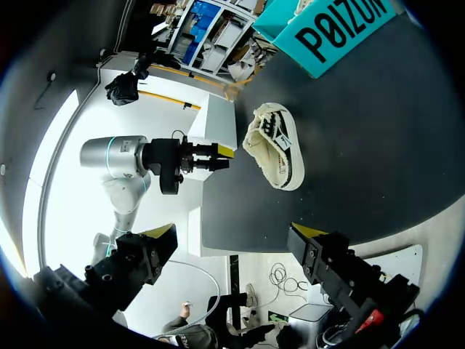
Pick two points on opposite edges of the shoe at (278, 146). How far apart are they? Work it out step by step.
Real span ~ 11.4 cm
Edges: (249, 153), (298, 142)
Apparent span = sqrt((298 - 249)**2 + (153 - 142)**2) = 50 px
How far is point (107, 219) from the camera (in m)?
1.131
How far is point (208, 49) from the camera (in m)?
1.685
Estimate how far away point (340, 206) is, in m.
0.220
